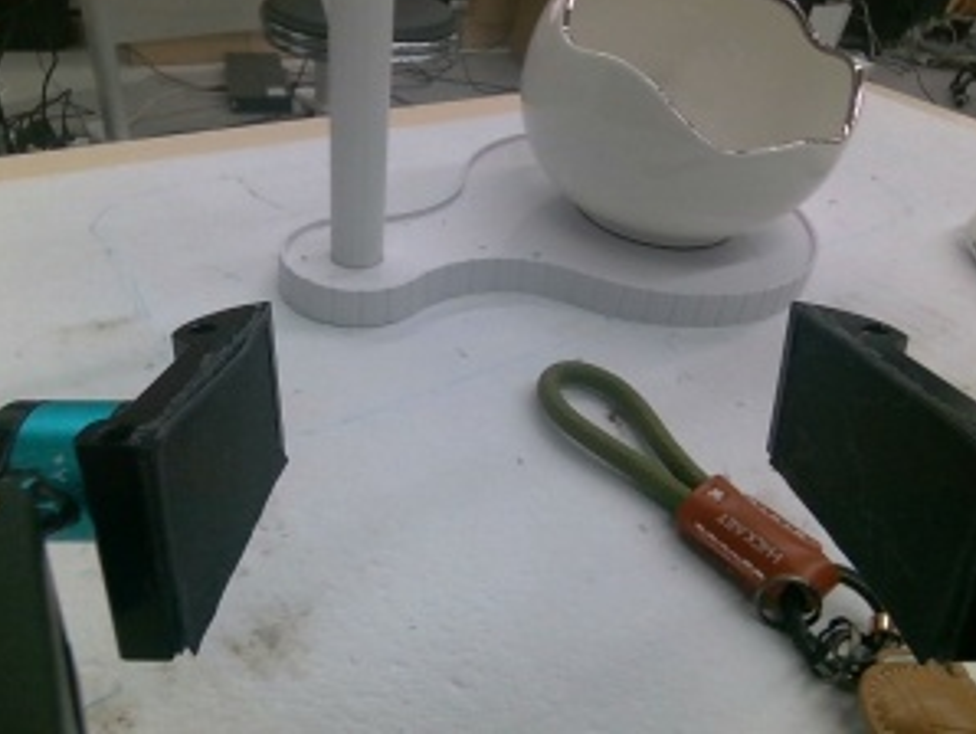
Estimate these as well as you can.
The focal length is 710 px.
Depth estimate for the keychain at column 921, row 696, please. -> The keychain at column 921, row 696 sits about 0.16 m away.
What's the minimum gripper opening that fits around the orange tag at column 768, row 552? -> I'd put it at 0.02 m.
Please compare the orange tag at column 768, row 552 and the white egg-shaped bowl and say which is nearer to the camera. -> The orange tag is the nearer one.
